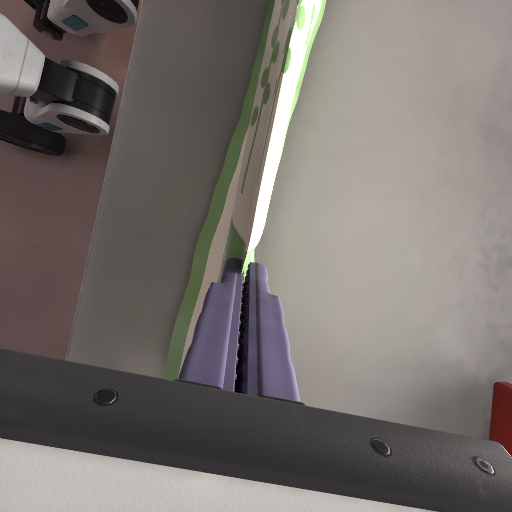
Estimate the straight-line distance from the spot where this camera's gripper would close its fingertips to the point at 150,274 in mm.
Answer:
174

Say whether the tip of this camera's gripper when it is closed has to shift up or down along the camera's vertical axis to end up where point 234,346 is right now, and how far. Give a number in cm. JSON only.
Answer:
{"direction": "down", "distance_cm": 1.7}

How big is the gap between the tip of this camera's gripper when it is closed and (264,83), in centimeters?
13.2

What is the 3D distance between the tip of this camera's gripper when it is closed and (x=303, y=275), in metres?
0.18

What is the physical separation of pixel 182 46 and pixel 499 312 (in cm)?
49.7

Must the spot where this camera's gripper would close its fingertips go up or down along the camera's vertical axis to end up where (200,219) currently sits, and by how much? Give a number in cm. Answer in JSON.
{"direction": "up", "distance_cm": 5.3}

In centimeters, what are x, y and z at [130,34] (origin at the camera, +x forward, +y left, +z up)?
(104.8, 40.3, 71.1)

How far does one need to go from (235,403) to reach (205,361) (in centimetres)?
3.0

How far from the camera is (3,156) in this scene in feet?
3.30

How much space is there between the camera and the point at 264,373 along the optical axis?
101mm

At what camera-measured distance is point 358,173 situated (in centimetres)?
38.1

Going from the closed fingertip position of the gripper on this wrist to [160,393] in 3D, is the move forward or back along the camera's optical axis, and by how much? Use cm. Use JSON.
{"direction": "back", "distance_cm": 13.8}

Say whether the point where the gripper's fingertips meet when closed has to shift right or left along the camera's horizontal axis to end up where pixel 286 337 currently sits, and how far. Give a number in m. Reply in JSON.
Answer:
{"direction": "right", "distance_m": 0.020}

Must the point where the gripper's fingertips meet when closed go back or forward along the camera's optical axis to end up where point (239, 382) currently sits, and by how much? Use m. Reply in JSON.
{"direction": "back", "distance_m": 0.093}

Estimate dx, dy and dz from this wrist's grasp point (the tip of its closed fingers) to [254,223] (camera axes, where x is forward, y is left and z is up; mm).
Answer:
(-29, -7, 32)

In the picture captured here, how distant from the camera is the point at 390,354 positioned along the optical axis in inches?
15.81

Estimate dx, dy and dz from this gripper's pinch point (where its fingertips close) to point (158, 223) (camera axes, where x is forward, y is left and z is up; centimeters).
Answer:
(13.8, 9.5, 4.8)

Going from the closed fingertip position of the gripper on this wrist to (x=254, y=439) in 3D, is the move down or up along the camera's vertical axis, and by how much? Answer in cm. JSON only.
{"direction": "down", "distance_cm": 2.2}

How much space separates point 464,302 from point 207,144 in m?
0.37

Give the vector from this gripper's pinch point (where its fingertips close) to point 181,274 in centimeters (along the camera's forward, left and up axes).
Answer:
(14.5, 7.2, -0.6)
